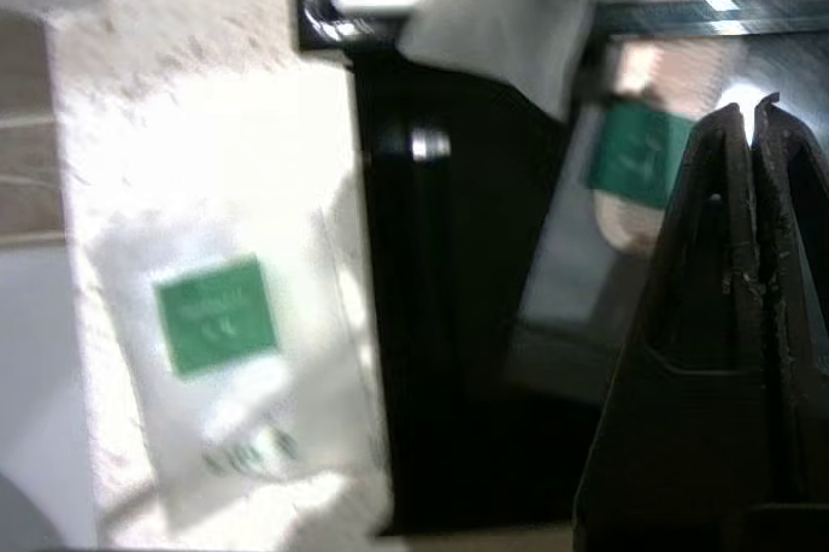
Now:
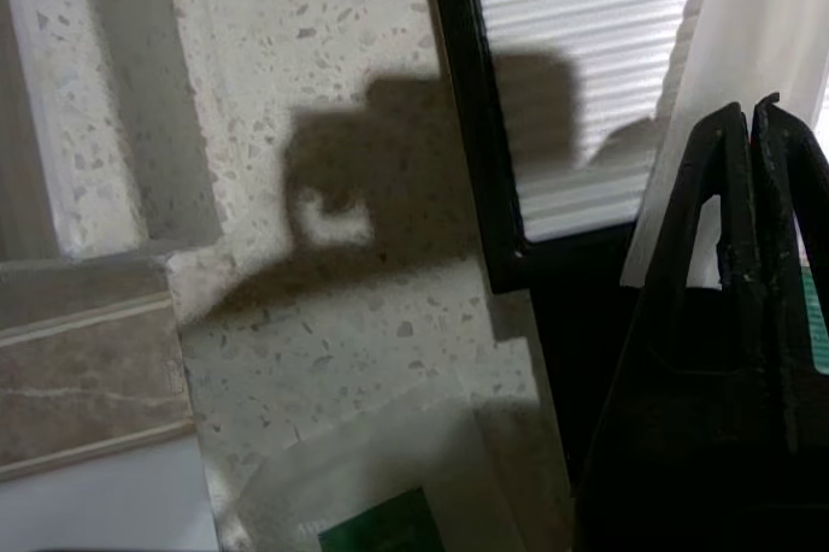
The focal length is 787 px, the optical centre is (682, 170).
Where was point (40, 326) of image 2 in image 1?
[7, 116]
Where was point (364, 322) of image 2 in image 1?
[229, 103]
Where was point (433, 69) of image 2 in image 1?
out of view
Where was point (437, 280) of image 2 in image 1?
[302, 72]
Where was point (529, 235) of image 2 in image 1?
[339, 6]
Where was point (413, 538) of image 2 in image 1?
[242, 303]
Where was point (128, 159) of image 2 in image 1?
out of view
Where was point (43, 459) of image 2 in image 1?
out of view
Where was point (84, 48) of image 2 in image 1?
out of view
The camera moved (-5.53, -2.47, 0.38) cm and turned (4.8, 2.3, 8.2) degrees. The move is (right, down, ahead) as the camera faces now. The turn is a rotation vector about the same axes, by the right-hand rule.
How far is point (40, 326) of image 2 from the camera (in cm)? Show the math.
Match in image 1: (7, 116)
Lens distortion: too large to triangulate
Estimated depth ≈ 46.4 cm
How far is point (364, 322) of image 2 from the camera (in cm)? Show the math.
Match in image 1: (229, 103)
Lens distortion: small
Without the rotation = (229, 103) rotated by (-4.8, -2.3, -8.2) degrees = (186, 237)
Parallax in x = 186 - 364 = -178 px
Pixels from centre = 186 - 682 = -496 px
Depth = (focal length * move right - pixels from centre * move ahead) / parallax = (787 * (-5.53) - (-496) * 0.38) / (-178) = (-4352.11 - (-188.48)) / (-178) = -4163.63 / (-178) = 23.4 cm
